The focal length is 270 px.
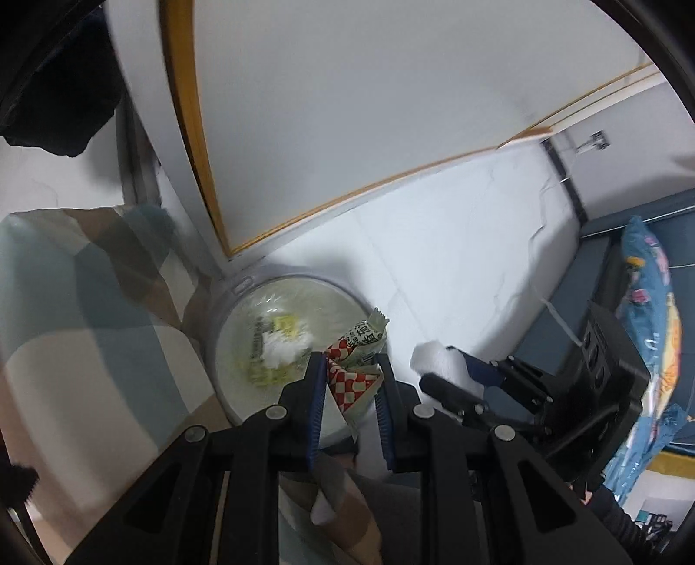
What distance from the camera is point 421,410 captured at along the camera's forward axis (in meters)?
0.077

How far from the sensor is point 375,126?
0.224m

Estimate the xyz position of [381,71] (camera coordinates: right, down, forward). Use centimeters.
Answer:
(2.3, -15.2, 13.3)

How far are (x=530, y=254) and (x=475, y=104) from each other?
2.199 ft

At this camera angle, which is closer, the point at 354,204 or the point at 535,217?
the point at 354,204

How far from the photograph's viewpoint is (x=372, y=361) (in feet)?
0.383

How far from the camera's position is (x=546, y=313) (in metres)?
0.680

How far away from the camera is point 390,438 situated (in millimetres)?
71

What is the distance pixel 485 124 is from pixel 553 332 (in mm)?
575

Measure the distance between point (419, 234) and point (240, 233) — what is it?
419mm

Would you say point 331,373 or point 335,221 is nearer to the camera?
point 331,373

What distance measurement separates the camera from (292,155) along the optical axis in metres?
0.207

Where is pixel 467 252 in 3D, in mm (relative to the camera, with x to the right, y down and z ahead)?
(310, -112, 638)

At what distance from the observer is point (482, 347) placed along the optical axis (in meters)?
0.621

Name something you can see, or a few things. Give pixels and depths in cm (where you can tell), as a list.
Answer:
- blue patterned bag (652,326)
- round grey trash bin (243,286): 26.2 cm
- red-and-white checkered snack wrapper (355,370): 10.6 cm

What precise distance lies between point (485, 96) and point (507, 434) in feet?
1.200

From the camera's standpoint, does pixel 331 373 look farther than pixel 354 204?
No

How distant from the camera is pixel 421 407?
3.07 inches
